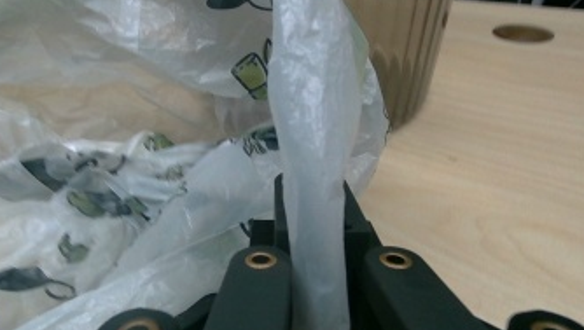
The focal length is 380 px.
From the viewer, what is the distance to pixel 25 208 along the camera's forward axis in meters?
0.176

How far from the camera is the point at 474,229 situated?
7.07 inches

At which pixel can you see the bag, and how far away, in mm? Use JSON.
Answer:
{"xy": [315, 227], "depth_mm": 74}

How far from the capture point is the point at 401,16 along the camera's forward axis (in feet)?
0.664

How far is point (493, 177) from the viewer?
208 millimetres

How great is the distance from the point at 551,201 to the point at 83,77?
0.253 metres

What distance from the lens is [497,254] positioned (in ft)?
0.553

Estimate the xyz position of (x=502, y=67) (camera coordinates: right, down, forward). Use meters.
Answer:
(0.166, -0.077, 0.310)

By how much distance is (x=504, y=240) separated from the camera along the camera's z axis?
174 mm

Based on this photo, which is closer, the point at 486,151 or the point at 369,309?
the point at 369,309

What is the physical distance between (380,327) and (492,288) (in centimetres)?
11.0

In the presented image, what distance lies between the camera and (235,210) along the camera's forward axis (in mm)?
164

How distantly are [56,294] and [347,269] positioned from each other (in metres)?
0.115

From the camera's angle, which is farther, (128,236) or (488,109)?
(488,109)

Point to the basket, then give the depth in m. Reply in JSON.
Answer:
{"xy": [397, 35], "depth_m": 0.208}

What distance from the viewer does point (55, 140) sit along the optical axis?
0.681 ft

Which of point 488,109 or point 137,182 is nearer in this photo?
point 137,182

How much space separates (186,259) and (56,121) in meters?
0.136

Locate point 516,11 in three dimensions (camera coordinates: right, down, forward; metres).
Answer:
(0.233, -0.160, 0.408)
